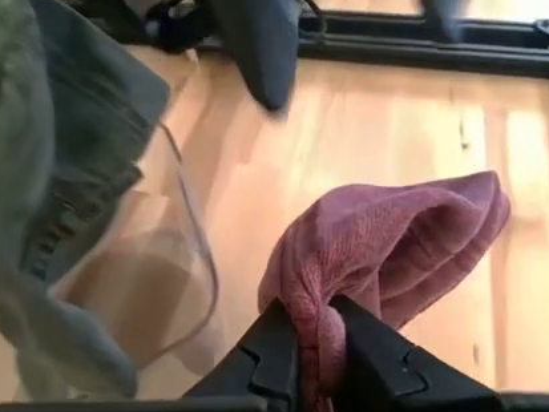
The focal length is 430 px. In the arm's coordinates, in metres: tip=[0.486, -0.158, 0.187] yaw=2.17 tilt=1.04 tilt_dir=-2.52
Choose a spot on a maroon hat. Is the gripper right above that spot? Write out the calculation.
Maroon hat: pixel (310, 294)
Going straight down, the gripper lands at: (314, 309)
Error right in the image ≈ -0.001 m
Error up in the image ≈ -0.007 m (measured parallel to the ground, though from here the point appears above the landing spot)
Image right, in the arm's axes = (cos(yaw), sin(yaw)) = (cos(2.17), sin(2.17)) = (-0.564, 0.826)
Image up, in the arm's axes = (-sin(yaw), cos(yaw)) = (-0.826, -0.564)
Move = error right * image right + error up * image up = -0.001 * (-0.564, 0.826) + (-0.007) * (-0.826, -0.564) = (0.006, 0.003) m
Goal = tip + move = (0.486, -0.158) + (0.006, 0.003) = (0.492, -0.155) m
Distance to move = sqrt(0.006^2 + 0.003^2) = 0.007 m
Lined up (within 0.02 m)? 0.007 < 0.02, so yes
